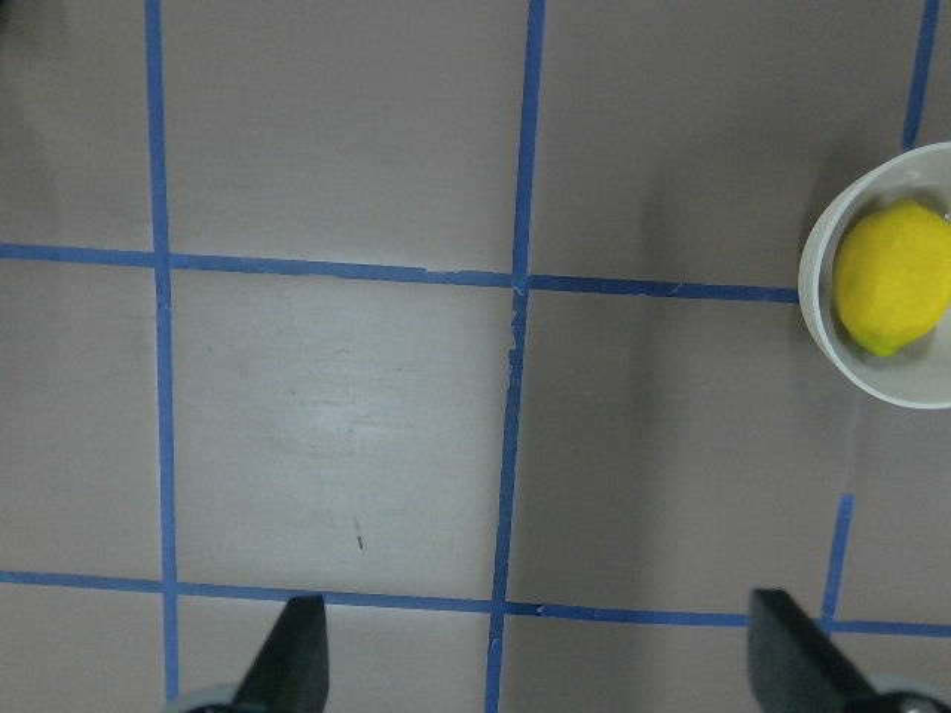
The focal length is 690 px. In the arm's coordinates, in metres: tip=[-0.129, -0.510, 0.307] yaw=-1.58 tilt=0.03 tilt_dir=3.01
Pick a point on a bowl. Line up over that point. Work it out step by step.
Bowl: at (893, 382)
Spot straight below the gripper: (502, 377)
Gap right in the image ≈ 0.241 m
Gap up in the image ≈ 0.000 m
Image right, in the arm's axes = (cos(yaw), sin(yaw)) = (cos(-1.58), sin(-1.58)) = (-0.009, -1.000)
Image up, in the arm's axes = (-sin(yaw), cos(yaw)) = (1.000, -0.009)
Move = gap right · image right + gap up · image up = 0.241 · (-0.009, -1.000) + 0.000 · (1.000, -0.009) = (-0.002, -0.241) m
New position = tip + move = (-0.129, -0.510) + (-0.002, -0.241) = (-0.131, -0.751) m
Distance to move = √((-0.002)² + (-0.241)²) = 0.241 m
Already lined up (within 0.02 m)? 0.241 ≥ 0.02, so no
